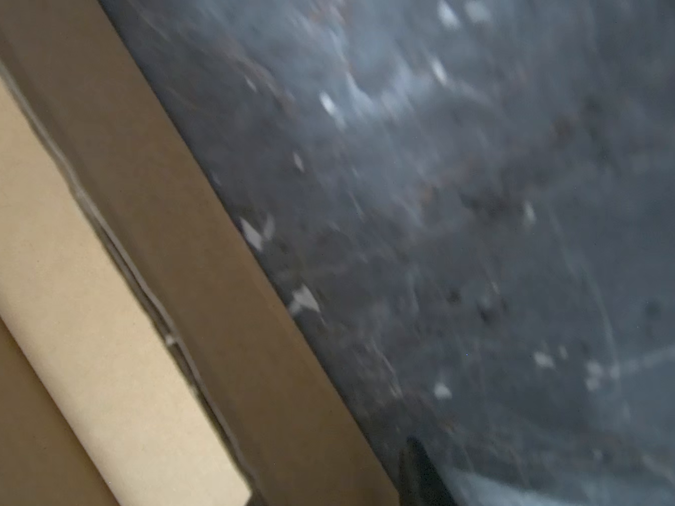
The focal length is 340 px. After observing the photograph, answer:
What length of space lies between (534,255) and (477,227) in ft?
0.044

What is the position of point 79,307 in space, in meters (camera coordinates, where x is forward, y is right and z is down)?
(0.142, -0.105, 0.021)

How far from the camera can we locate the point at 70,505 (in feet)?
0.514

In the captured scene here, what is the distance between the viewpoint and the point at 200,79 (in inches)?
3.92

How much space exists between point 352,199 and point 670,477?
3.75 inches

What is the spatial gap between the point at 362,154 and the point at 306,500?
0.080 metres

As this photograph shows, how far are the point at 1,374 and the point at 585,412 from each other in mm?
231

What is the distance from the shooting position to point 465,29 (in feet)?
0.230

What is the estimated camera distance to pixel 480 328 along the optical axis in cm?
8.3

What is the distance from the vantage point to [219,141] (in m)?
0.102

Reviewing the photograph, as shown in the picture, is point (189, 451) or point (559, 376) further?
point (189, 451)

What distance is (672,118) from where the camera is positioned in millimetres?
60

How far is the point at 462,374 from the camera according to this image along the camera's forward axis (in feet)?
0.286

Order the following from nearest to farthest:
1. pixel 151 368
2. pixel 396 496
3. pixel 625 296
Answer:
pixel 625 296, pixel 396 496, pixel 151 368

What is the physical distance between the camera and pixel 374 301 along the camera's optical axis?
0.093 meters

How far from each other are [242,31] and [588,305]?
10.5 cm

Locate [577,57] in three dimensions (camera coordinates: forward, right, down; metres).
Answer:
(0.064, 0.046, -0.035)

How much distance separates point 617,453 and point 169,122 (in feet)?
0.480

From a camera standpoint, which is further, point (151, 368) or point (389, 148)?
point (151, 368)

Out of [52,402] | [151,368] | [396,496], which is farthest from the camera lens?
[52,402]

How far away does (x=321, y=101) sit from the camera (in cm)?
8.6

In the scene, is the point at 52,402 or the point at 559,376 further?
the point at 52,402

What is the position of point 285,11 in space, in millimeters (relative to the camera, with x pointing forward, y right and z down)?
(85, -13, -55)
